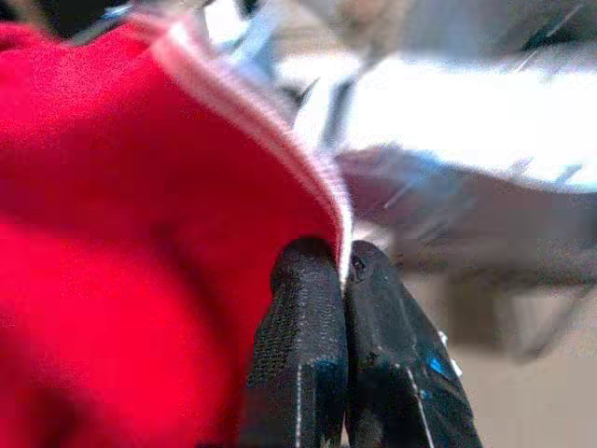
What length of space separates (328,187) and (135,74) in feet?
0.15

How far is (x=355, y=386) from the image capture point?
60mm

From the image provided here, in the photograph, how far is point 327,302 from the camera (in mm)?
66

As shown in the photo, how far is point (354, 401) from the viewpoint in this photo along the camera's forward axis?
0.06m

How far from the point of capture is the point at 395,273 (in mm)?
75

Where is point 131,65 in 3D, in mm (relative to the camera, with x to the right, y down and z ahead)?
(-37, -34, 81)

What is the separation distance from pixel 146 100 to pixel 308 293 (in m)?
0.05

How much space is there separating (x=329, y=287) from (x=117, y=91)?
0.06m

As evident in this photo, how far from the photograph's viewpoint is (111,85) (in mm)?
84

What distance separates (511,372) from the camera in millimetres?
848

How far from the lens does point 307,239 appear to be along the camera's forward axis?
0.08 metres

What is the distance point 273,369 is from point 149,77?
0.06 metres

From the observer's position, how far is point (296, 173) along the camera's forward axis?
7.8 cm

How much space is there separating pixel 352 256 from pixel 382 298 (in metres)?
0.01

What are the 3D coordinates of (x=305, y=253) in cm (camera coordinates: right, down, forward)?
(0.1, 0.6, 7.7)

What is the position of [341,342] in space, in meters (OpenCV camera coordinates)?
(0.006, 0.019, 0.061)

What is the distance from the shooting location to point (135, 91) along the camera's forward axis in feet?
0.26

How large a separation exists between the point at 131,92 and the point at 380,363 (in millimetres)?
73
